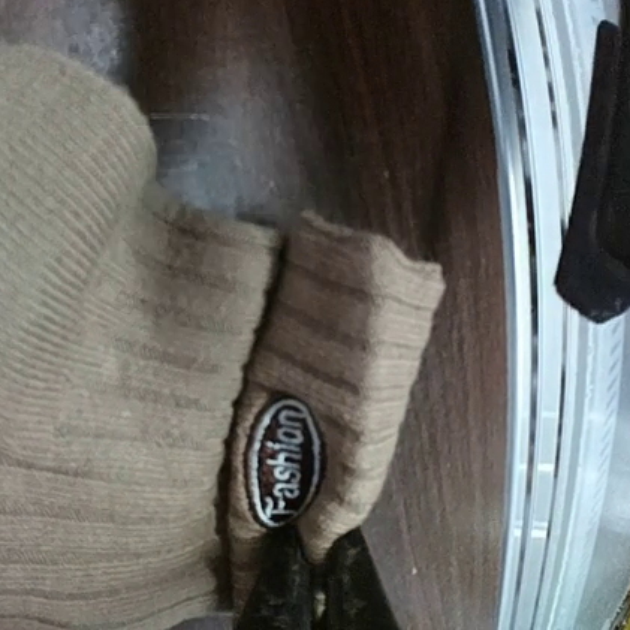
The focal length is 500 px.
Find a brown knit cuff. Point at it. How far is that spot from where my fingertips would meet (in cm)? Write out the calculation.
Where the fingertips would meet: pixel (317, 546), depth ≈ 9.3 cm
Brown knit cuff: pixel (344, 337), depth ≈ 7.8 cm
Forward = object depth - fingertip depth = 7.8 - 9.3 = -1.5 cm
Right of the fingertips ≈ 0.4 cm
Down from the fingertips ≈ -4.5 cm
Straight-line distance = √(forward² + right² + down²) = √((-1.5)² + 0.4² + (-4.5)²) = 4.8 cm
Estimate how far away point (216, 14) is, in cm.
7.8
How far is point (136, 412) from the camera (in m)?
0.072
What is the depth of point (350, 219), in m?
0.105
